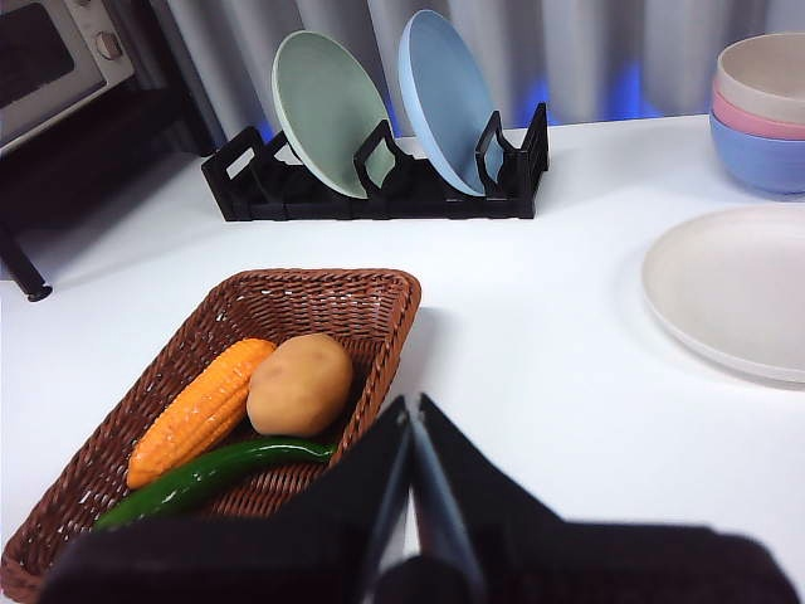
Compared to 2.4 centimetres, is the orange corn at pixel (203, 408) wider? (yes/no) yes
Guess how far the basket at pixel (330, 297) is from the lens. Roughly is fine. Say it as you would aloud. forty-nine centimetres
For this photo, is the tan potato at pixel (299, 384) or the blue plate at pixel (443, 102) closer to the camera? the tan potato
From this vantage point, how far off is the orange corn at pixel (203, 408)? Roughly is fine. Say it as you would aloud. forty centimetres
